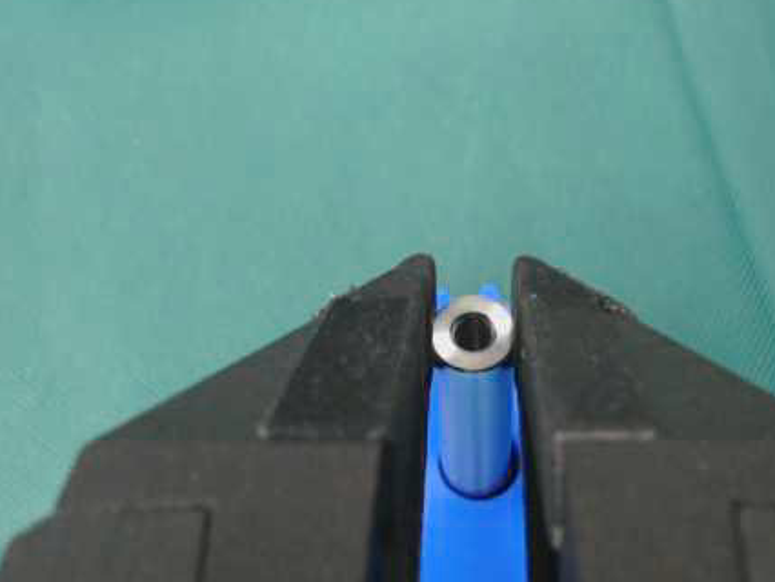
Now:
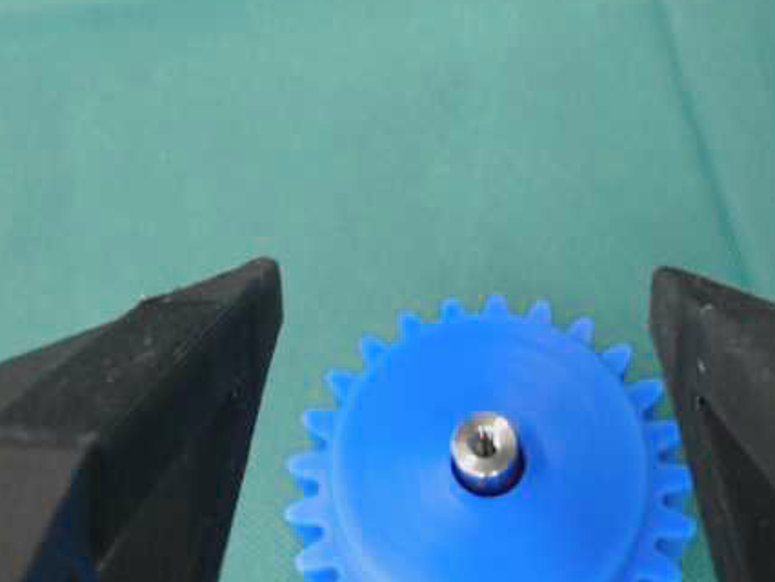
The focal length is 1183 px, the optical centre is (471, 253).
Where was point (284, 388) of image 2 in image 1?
hidden
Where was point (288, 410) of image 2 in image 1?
hidden
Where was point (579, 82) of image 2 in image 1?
[577, 67]
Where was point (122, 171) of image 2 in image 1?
[96, 159]
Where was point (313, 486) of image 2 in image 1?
hidden
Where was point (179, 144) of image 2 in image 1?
[156, 131]
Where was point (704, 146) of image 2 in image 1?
[709, 131]
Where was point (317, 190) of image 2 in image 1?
[301, 177]
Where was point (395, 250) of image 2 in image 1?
[384, 239]
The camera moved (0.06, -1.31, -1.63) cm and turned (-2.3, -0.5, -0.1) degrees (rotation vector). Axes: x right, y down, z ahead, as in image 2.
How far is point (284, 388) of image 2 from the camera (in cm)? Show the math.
Match in image 1: hidden, so can't triangulate
Depth: about 27.1 cm
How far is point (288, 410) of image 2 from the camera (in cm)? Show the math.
Match in image 1: hidden, so can't triangulate
Depth: about 26.8 cm
